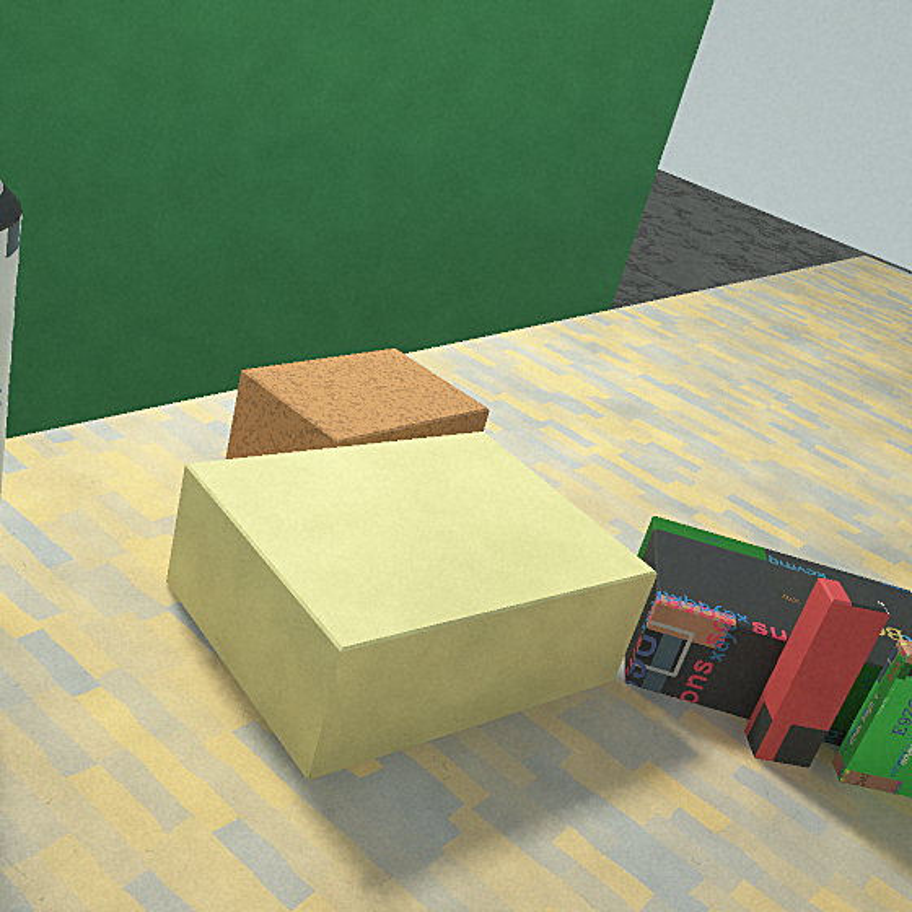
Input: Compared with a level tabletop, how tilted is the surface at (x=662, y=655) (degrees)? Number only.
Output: 90
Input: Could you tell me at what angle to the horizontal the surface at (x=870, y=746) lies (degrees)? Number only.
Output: 90
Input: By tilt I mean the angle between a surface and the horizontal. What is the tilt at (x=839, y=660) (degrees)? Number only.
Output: 90
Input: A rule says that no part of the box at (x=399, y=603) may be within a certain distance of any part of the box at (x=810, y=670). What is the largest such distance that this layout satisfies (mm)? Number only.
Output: 45
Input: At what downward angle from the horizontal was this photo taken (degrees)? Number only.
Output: 26
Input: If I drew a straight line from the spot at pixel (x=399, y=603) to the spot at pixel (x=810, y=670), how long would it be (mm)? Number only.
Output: 131
